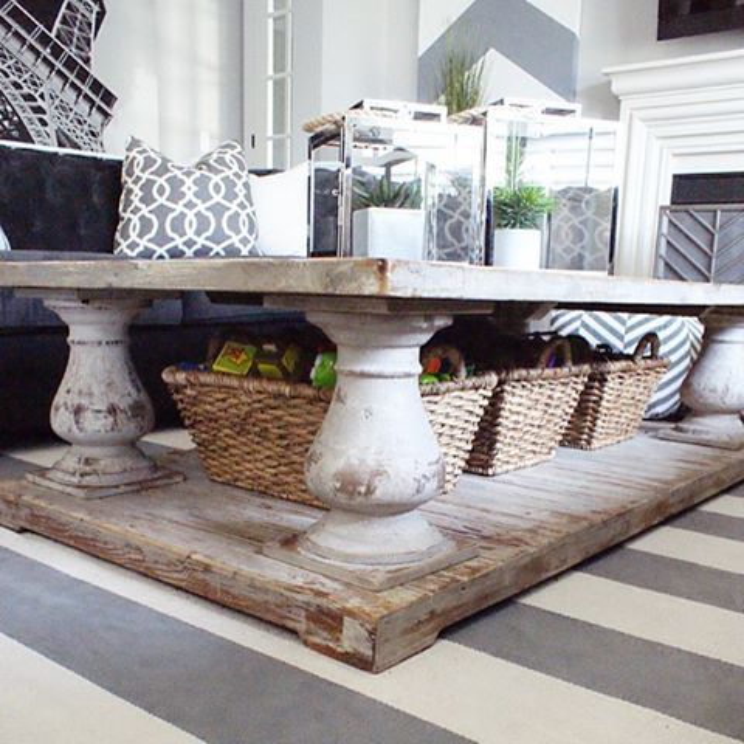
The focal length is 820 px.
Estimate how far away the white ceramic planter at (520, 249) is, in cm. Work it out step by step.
Opposite edges: (493, 249), (542, 249)
True size: about 8.5 cm
Apparent size = 542 - 493 = 49 px
Depth = focal length * true size / apparent size = 820 * 8.5 / 49 = 142.2 cm
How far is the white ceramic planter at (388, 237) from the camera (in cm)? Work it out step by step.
Opposite edges: (351, 233), (425, 233)
True size: about 10.8 cm
Apparent size = 425 - 351 = 74 px
Depth = focal length * true size / apparent size = 820 * 10.8 / 74 = 119.7 cm
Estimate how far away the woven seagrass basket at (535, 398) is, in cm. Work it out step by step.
Opposite edges: (558, 336), (504, 473)
True size: about 24.2 cm
Apparent size = sqrt((558 - 504)^2 + (473 - 336)^2) = 147 px
Depth = focal length * true size / apparent size = 820 * 24.2 / 147 = 135.0 cm
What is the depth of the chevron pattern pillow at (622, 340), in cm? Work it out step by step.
Opposite edges: (549, 329), (703, 329)
True size: about 38.5 cm
Apparent size = 703 - 549 = 154 px
Depth = focal length * true size / apparent size = 820 * 38.5 / 154 = 205.0 cm
